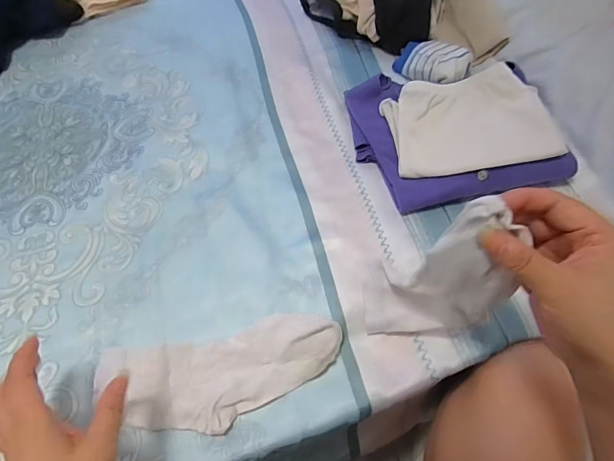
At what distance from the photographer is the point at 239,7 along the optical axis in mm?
707

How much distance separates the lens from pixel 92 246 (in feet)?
1.517

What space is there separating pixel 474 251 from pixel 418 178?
0.222m

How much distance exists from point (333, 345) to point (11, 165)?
47.7 centimetres

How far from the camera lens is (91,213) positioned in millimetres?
487

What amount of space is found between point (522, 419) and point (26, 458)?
0.404 meters

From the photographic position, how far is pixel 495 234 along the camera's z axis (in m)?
0.254

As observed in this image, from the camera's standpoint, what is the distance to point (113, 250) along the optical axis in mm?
458

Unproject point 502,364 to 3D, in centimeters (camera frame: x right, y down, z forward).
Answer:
(19.6, 13.4, 40.0)

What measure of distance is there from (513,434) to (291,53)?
1.929ft

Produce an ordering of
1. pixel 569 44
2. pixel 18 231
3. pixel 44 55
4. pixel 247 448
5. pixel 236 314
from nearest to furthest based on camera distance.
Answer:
pixel 247 448 → pixel 236 314 → pixel 18 231 → pixel 569 44 → pixel 44 55

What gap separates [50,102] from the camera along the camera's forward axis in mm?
585

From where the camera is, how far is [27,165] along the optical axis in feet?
1.716

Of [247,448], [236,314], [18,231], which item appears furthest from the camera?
[18,231]

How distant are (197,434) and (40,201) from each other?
345 mm

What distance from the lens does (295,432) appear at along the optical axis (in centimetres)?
36.5

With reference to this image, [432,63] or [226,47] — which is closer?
[432,63]

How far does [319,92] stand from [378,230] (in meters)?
0.247

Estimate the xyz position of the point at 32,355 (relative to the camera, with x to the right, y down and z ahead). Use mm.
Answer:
(-213, 97, 308)

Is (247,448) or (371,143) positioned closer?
(247,448)

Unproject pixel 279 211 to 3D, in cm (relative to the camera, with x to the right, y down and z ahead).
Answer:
(-3.4, -2.3, 48.4)

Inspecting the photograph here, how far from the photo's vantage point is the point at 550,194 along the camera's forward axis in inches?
10.01

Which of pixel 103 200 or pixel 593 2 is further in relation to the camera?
pixel 593 2
